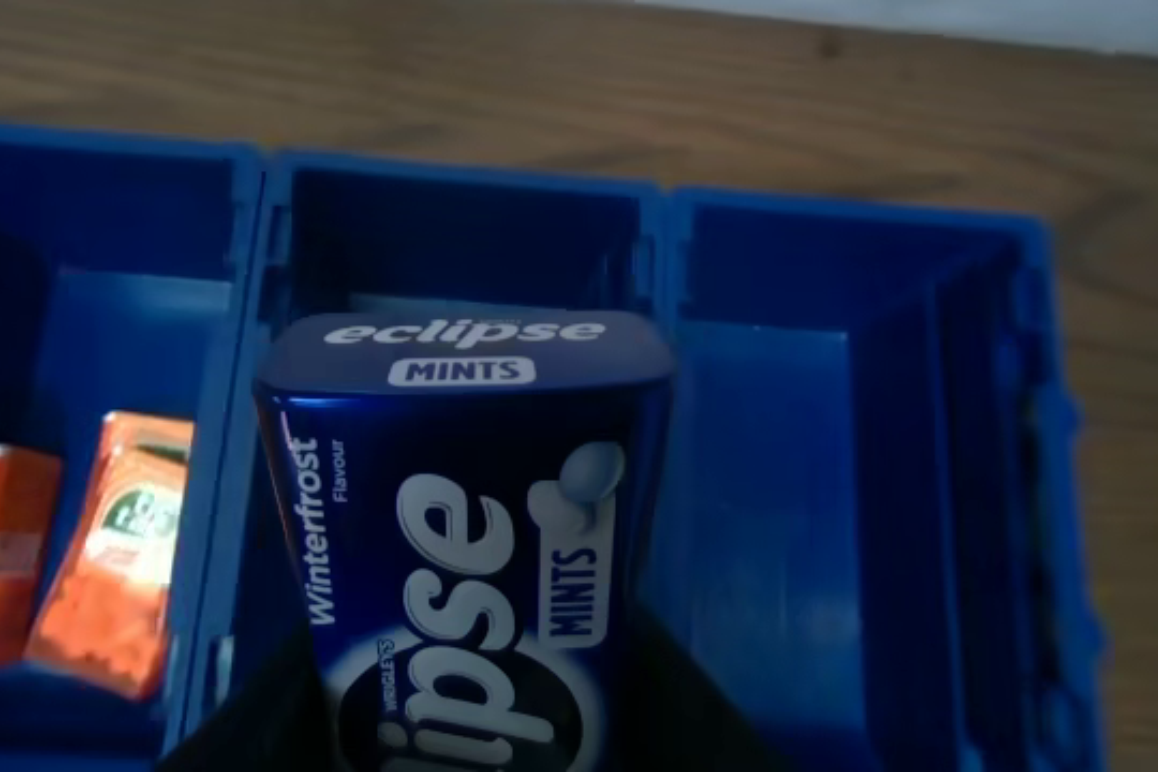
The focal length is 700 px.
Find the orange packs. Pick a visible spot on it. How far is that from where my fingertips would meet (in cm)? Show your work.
Where the fingertips would meet: at (496, 608), depth: about 9.9 cm
Orange packs: at (114, 545), depth: about 20.7 cm
Forward = object depth - fingertip depth = 20.7 - 9.9 = 10.8 cm
Right of the fingertips: about -11.3 cm
Down from the fingertips: about 1.5 cm
Distance = sqrt(forward^2 + right^2 + down^2) = sqrt(10.8^2 + (-11.3)^2 + 1.5^2) = 15.7 cm
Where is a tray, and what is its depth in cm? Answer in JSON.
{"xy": [1066, 432], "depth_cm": 17.3}
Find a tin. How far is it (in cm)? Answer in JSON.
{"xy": [466, 494], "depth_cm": 6.4}
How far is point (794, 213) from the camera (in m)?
0.191
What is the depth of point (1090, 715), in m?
0.158
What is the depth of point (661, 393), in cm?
6.3
